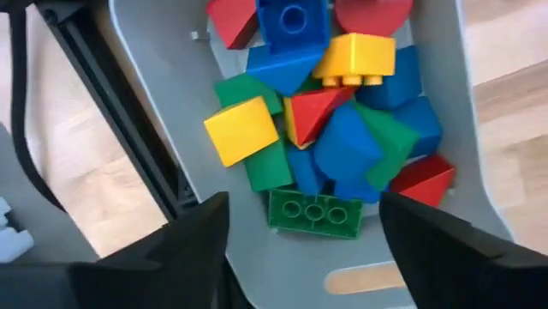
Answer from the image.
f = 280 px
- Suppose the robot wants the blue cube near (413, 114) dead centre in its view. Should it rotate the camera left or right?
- right
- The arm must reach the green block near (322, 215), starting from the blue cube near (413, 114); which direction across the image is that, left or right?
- left
